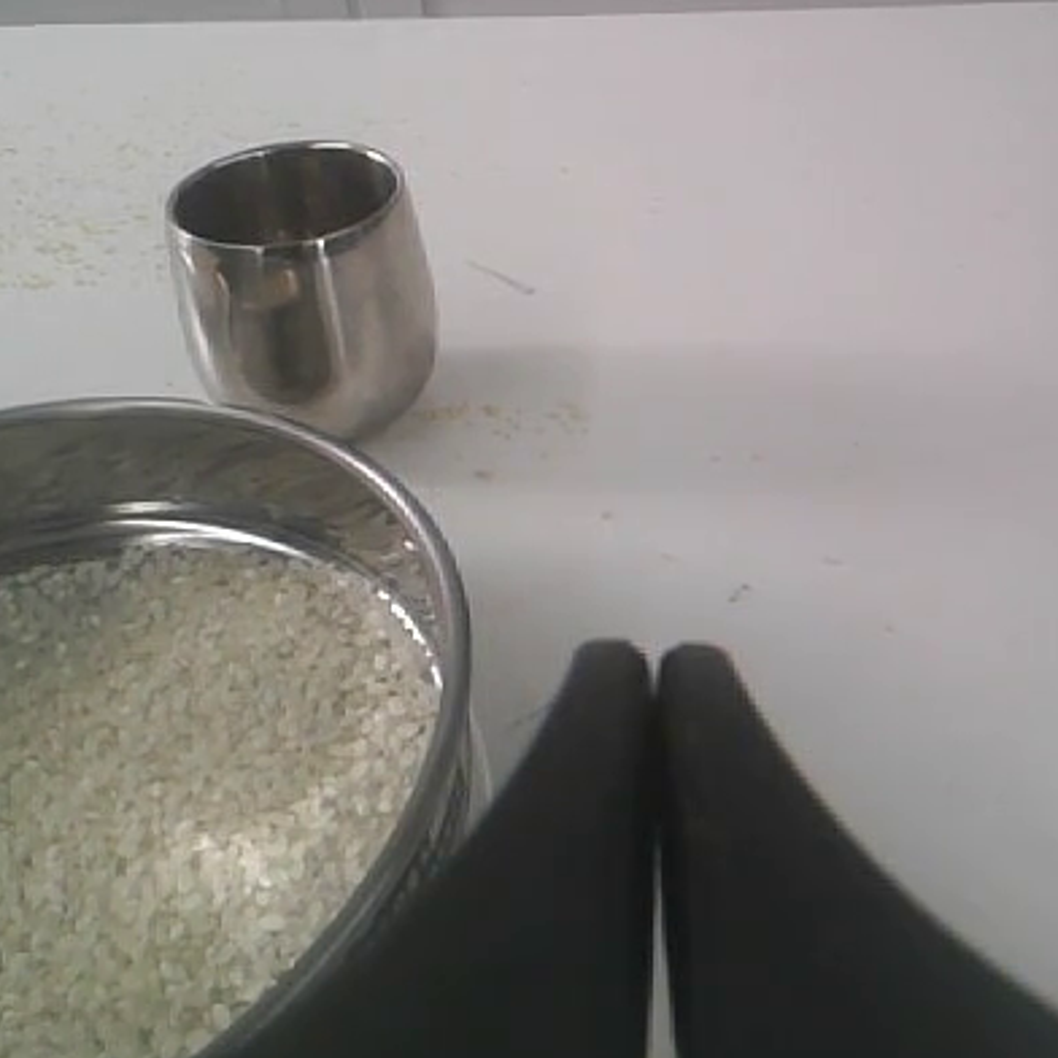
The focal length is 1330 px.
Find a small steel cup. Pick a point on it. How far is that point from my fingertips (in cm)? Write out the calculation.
Where the fingertips would meet: pixel (654, 763), depth ≈ 12.0 cm
Small steel cup: pixel (306, 298), depth ≈ 36.3 cm
Ahead = object depth - fingertip depth = 36.3 - 12.0 = 24.3 cm
Right of the fingertips ≈ -9.2 cm
Down from the fingertips ≈ -5.9 cm
Straight-line distance = sqrt(ahead^2 + right^2 + down^2) = sqrt(24.3^2 + (-9.2)^2 + (-5.9)^2) = 26.6 cm
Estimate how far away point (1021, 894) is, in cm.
27.8
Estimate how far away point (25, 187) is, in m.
0.56
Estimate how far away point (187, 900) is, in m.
0.28
